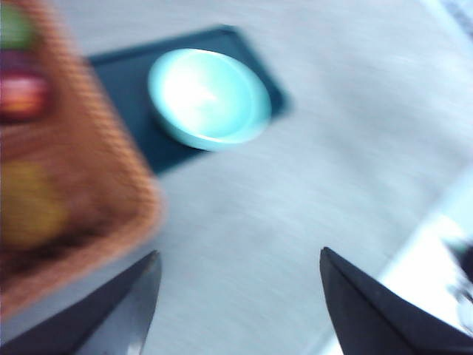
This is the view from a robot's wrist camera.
Vertical direction only, in the image: which way is the green fruit at x=17, y=33 from the basket at x=81, y=142, up or down?
Answer: Up.
So, are my fingers currently left of the basket at x=81, y=142? (Y/N)
Answer: N.
what side of the green fruit at x=17, y=33 is the gripper on, horizontally speaking, in this image?
Answer: Right.
